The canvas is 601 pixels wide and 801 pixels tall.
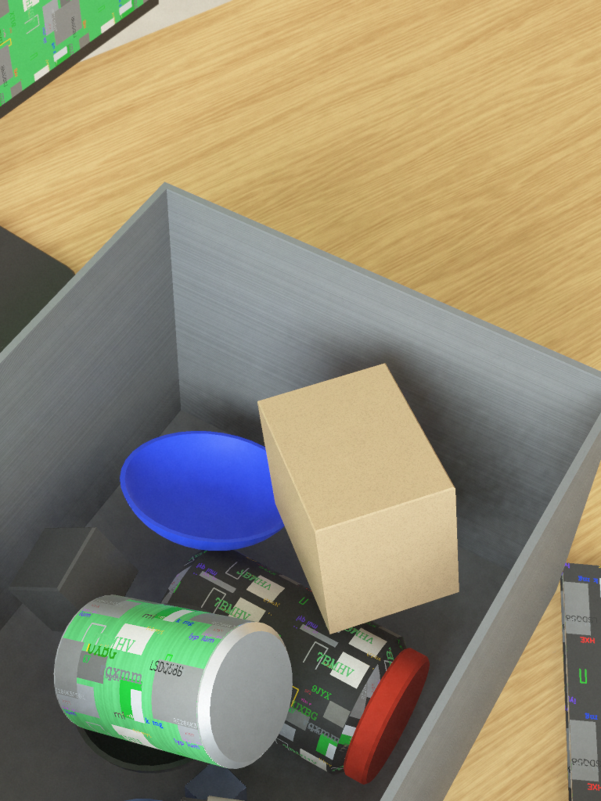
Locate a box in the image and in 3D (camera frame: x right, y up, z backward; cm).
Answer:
[361, 497], at (3.2, -5.0, -70.9)

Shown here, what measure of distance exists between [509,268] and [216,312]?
310mm

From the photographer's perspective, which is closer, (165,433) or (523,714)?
(523,714)

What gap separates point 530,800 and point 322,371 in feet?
0.956

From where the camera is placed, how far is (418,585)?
0.752m

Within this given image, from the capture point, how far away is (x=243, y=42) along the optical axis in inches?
49.96

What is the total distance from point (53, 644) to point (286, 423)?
0.241 meters

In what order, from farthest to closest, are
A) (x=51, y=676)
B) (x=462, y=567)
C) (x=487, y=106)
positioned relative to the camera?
(x=487, y=106)
(x=462, y=567)
(x=51, y=676)

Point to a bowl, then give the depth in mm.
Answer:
(203, 490), 871 mm

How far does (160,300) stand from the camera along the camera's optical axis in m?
0.885

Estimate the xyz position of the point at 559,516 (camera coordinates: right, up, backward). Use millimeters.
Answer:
(136, -61, -719)

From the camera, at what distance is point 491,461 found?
2.776 ft

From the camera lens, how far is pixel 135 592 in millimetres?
901

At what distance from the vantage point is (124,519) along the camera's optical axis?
0.936 metres

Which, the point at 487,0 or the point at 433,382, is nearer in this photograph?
the point at 433,382

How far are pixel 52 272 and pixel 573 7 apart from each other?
58.9 centimetres

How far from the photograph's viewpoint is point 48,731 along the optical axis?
0.838 meters

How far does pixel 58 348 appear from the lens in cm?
78.9

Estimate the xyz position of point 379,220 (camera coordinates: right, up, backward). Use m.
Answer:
(0.065, 0.149, -1.128)
